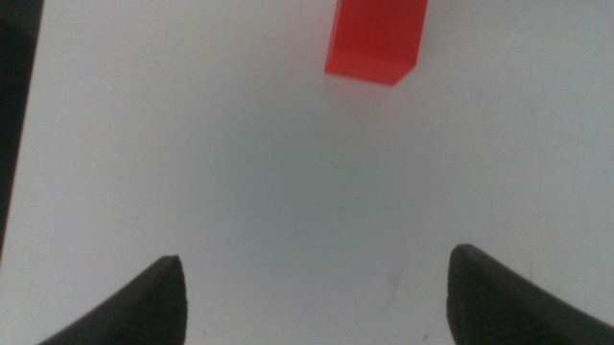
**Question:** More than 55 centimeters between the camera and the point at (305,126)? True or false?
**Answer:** false

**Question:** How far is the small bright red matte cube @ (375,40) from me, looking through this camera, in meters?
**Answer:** 0.250 meters

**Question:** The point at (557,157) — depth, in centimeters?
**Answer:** 30.6 centimeters

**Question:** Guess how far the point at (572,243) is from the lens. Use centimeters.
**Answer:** 30.8 centimeters

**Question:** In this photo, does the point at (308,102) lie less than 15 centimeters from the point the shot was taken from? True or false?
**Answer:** false

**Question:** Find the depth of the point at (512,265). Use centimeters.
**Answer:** 30.6 centimeters

